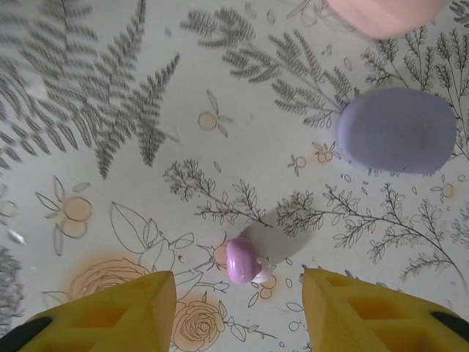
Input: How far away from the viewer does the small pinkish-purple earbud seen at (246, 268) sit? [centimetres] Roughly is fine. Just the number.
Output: 13
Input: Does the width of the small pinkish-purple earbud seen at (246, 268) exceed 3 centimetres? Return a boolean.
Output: False
